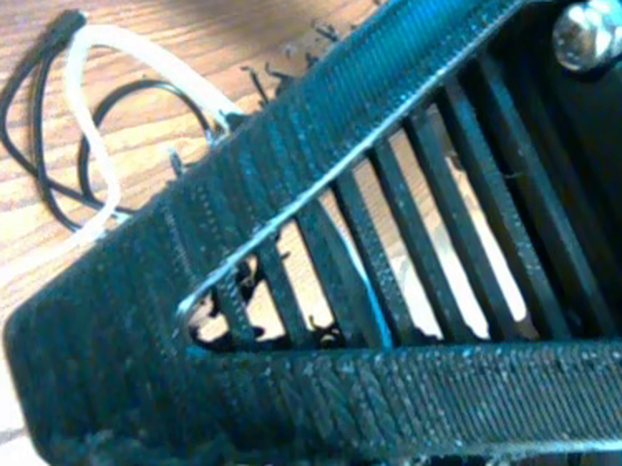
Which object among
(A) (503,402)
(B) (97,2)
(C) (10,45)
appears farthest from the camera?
(B) (97,2)

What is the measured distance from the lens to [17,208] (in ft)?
1.10

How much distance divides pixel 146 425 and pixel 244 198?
0.02 metres

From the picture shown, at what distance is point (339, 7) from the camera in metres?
0.55

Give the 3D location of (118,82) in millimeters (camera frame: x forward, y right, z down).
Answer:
(389, -132, -105)

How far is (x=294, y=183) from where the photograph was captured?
5.3cm

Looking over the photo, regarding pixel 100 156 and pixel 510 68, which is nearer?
pixel 510 68

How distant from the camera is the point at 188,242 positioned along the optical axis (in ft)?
0.17

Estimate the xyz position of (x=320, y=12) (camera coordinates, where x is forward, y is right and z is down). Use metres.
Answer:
(0.530, 0.010, -0.219)

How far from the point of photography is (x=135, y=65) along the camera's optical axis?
39.8cm

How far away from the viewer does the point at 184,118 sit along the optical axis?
41.4 cm

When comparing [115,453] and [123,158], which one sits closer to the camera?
[115,453]

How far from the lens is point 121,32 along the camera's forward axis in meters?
0.40

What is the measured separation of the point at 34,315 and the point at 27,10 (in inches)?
14.77

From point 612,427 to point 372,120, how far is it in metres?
0.04

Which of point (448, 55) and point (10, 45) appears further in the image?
point (10, 45)

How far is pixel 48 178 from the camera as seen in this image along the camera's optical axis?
1.144 feet

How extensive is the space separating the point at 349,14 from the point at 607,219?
547mm

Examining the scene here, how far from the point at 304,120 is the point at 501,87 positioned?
2.3cm

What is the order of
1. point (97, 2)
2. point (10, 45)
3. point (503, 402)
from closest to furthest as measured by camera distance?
point (503, 402)
point (10, 45)
point (97, 2)

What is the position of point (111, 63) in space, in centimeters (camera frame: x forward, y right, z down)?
(38.9, -13.6, -11.7)

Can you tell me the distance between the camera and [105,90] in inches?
15.05
